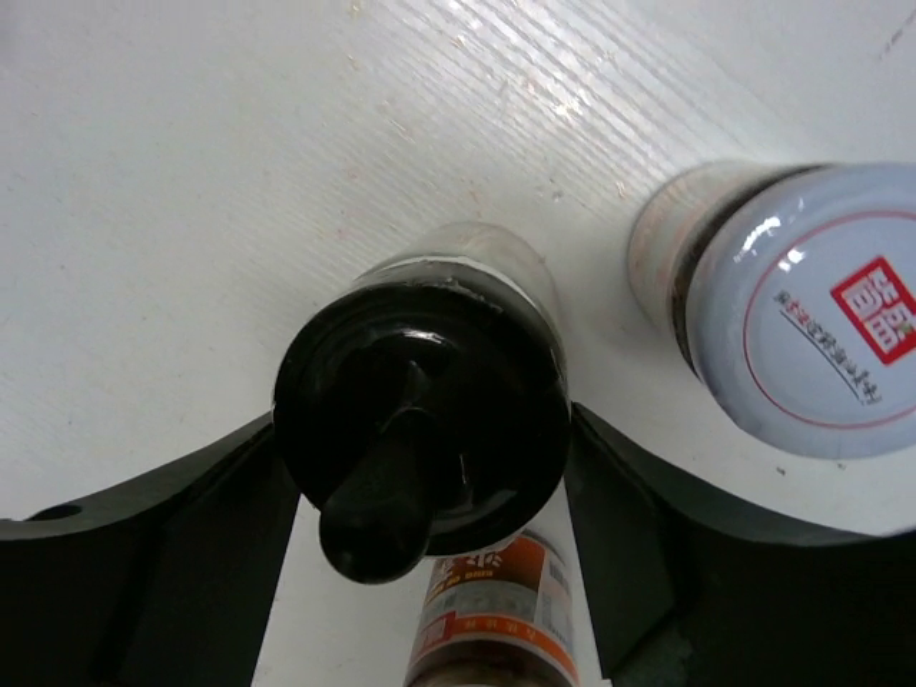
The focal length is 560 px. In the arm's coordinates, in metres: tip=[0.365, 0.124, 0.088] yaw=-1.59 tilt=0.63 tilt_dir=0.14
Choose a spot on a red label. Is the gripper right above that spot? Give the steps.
Red label: pixel (873, 296)
Where the gripper would land: (434, 414)
Offset right in the image ≈ 0.090 m
Offset up in the image ≈ 0.038 m
Image right, in the arm's axes = (cos(yaw), sin(yaw)) = (cos(-1.59), sin(-1.59)) = (-0.019, -1.000)
Image up, in the arm's axes = (-sin(yaw), cos(yaw)) = (1.000, -0.019)
Move = offset right · image right + offset up · image up = 0.090 · (-0.019, -1.000) + 0.038 · (1.000, -0.019) = (0.036, -0.091) m
Target = tip + move = (0.365, 0.124) + (0.036, -0.091) = (0.401, 0.033) m
Distance to move = √(0.036² + (-0.091)²) = 0.098 m
Lined up (within 0.02 m)? 0.098 ≥ 0.02, so no
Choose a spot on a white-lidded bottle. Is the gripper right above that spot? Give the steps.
White-lidded bottle: pixel (775, 272)
Where the gripper would land: (434, 414)
Offset right in the image ≈ 0.072 m
Offset up in the image ≈ 0.041 m
Image right, in the arm's axes = (cos(yaw), sin(yaw)) = (cos(-1.59), sin(-1.59)) = (-0.019, -1.000)
Image up, in the arm's axes = (-sin(yaw), cos(yaw)) = (1.000, -0.019)
Move = offset right · image right + offset up · image up = 0.072 · (-0.019, -1.000) + 0.041 · (1.000, -0.019) = (0.040, -0.073) m
Target = tip + move = (0.365, 0.124) + (0.040, -0.073) = (0.405, 0.051) m
Distance to move = √(0.040² + (-0.073)²) = 0.083 m
Lined up (within 0.02 m)? 0.083 ≥ 0.02, so no
